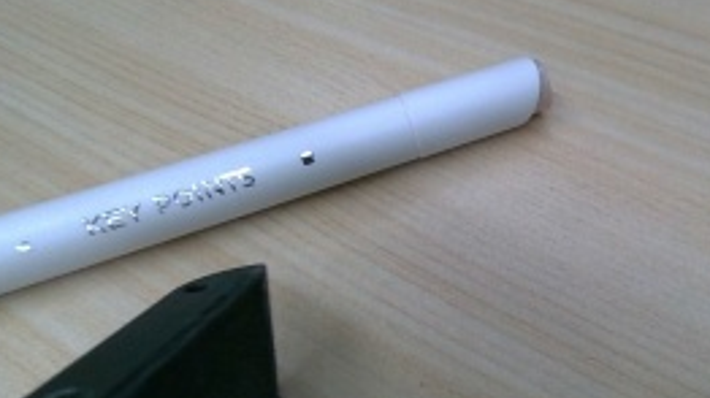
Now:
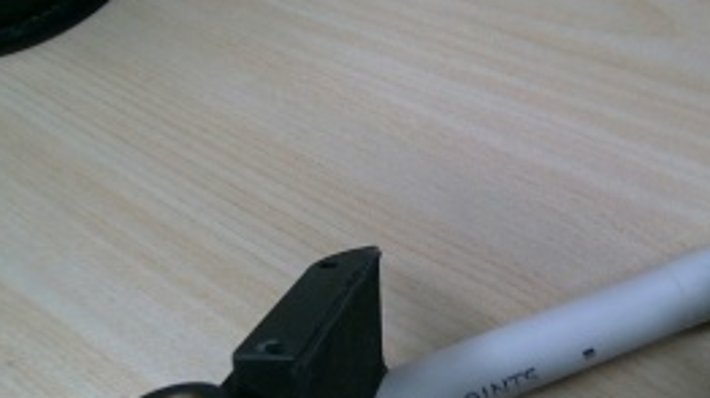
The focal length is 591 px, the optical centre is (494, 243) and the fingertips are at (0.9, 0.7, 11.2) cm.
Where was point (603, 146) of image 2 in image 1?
[382, 18]
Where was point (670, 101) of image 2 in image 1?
out of view
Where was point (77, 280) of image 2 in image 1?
out of view
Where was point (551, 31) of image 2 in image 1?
out of view
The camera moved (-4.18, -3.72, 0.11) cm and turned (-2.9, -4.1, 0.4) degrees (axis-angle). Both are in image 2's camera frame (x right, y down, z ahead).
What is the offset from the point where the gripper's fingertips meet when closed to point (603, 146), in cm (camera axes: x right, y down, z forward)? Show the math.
Same point in image 1: (382, 18)
Lens distortion: small
Corrected for the turn = (382, 18) rotated by (2.9, 4.1, -0.4) degrees = (422, -14)
Shift in x = 422 - 603 = -181 px
Pixels from centre = 422 - 494 = -72 px
Depth = (focal length · move right - pixels from centre · move ahead) / shift = (591 · (-4.18) - (-72) · 0.11) / (-181) = (-2470.38 - (-7.92)) / (-181) = -2462.46 / (-181) = 13.6 cm
Right of the camera = (x - centre x) · depth / focal length = (603 - 494) · 13.6 / 591 = 2.5 cm
Down from the camera = (y - centre y) · depth / focal length = (146 - 243) · 13.6 / 591 = -2.2 cm
From the fingertips = (right, down, depth) - fingertips = (2.5, -2.2, 13.6) - (0.9, 0.7, 11.2) = (1.6, -2.9, 2.4) cm
Would closing now pinch that exact spot? no
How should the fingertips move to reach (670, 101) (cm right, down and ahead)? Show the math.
Same point in image 1: out of view, so can't triangulate
Depth by eye ≈ 13.9 cm
Right of the camera = (x - centre x) · depth / focal length = (670 - 494) · 13.9 / 591 = 4.1 cm
Down from the camera = (y - centre y) · depth / focal length = (101 - 243) · 13.9 / 591 = -3.3 cm
From the fingertips = (right, down, depth) - fingertips = (4.1, -3.3, 13.9) - (0.9, 0.7, 11.2) = (3.2, -4.0, 2.7) cm
Would closing now pinch that exact spot? no
